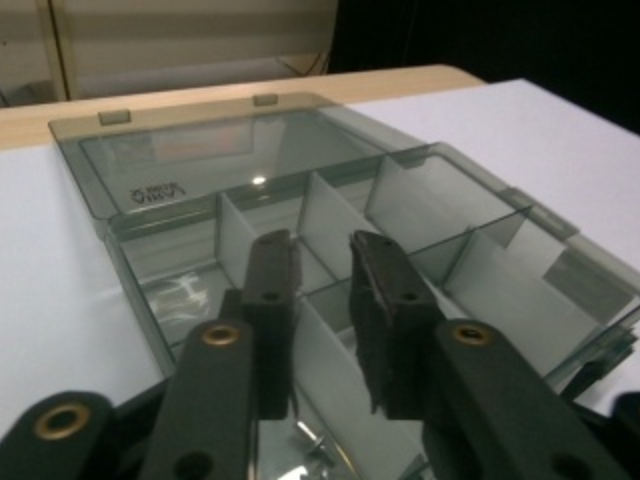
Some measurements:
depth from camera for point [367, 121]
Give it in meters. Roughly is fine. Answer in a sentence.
The z-distance from the camera to point [367, 121] is 0.31 m.

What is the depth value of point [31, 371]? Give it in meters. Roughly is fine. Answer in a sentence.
The distance between the lens and point [31, 371] is 0.15 m.

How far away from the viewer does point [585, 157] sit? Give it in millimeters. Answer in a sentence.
In camera coordinates, point [585, 157] has a depth of 389 mm.

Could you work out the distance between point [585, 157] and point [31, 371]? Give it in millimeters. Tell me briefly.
Straight-line distance, point [585, 157] to point [31, 371]: 425 mm.

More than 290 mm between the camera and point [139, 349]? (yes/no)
No.

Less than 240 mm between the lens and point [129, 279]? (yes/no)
Yes.

